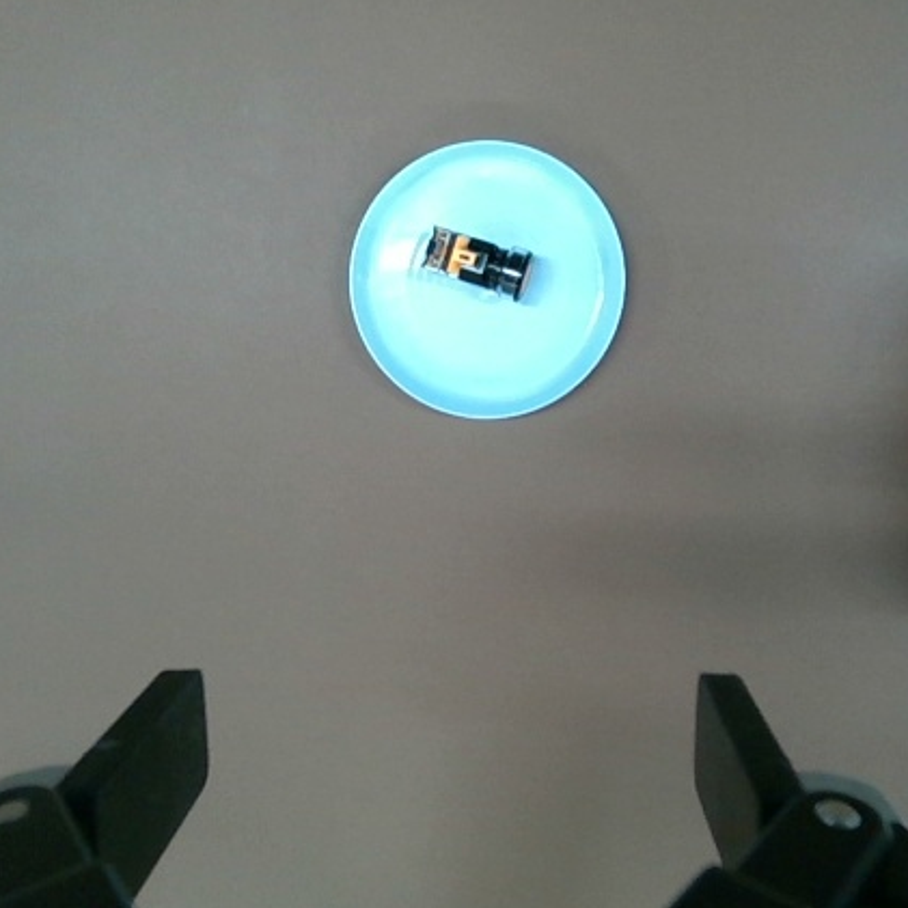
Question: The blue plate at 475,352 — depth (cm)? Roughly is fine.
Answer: approx. 58 centimeters

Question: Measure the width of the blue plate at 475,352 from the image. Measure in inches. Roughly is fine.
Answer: approx. 7 inches

